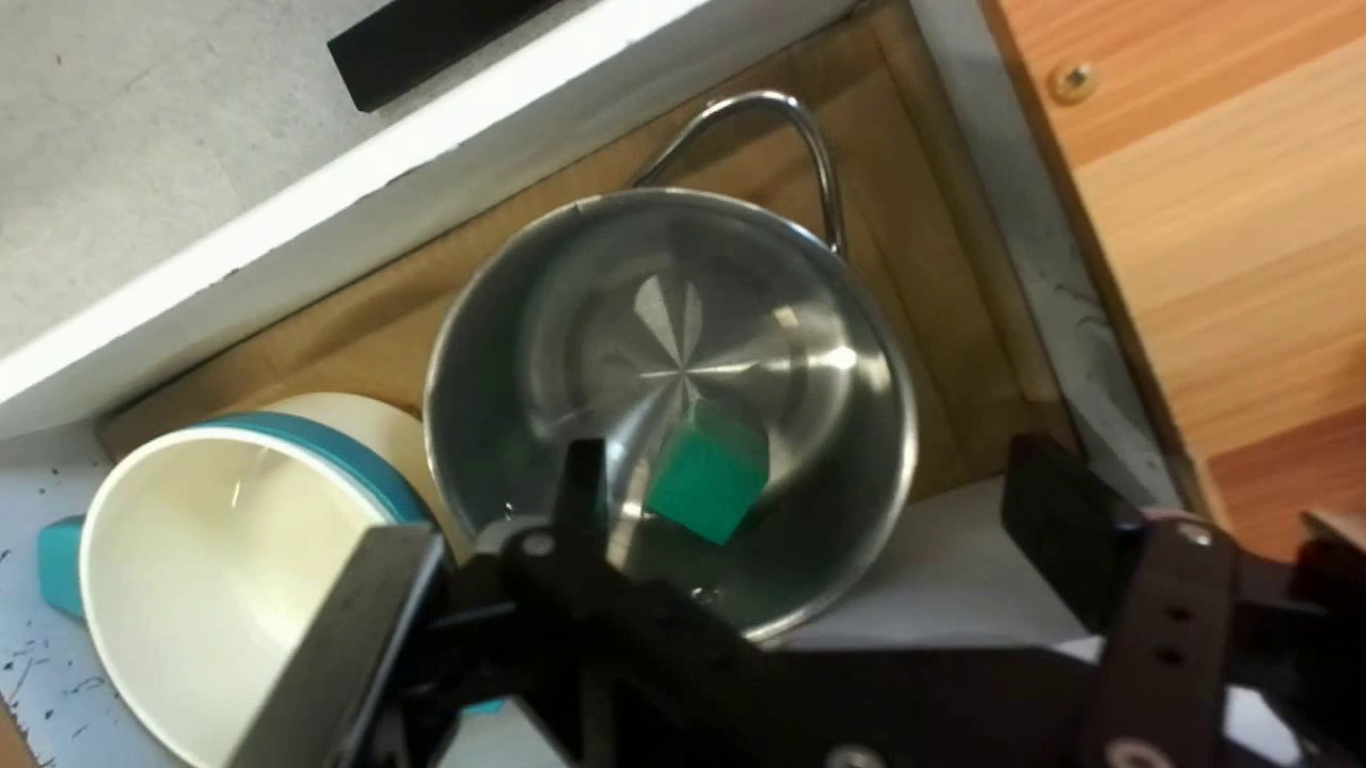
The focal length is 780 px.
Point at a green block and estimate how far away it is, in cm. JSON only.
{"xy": [709, 474], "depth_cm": 23.5}
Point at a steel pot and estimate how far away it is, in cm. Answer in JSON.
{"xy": [575, 309], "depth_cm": 24.5}
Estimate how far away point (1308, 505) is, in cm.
14.7
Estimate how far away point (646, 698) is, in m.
0.09
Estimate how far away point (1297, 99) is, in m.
0.14
